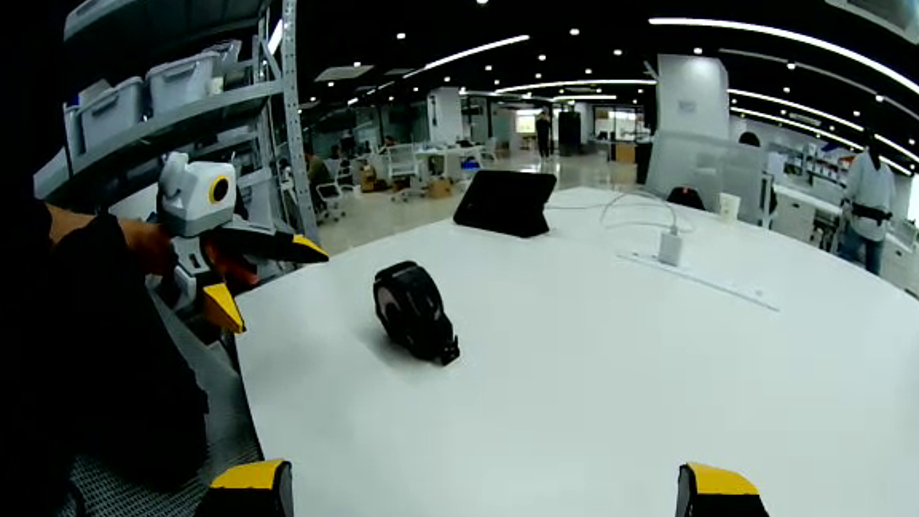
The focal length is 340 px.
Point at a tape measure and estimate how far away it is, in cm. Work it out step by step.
Position in the image: (414, 308)
Endpoints: (393, 266), (430, 361)
Size in the image = sqrt((430 - 393)^2 + (361 - 266)^2) = 102 px
Physical size: about 10.0 cm
Depth = focal length * physical size / size in the image = 340 * 10.0 / 102 = 33.3 cm
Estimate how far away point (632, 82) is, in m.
4.43
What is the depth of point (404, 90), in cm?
476.4
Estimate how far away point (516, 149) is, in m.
5.04
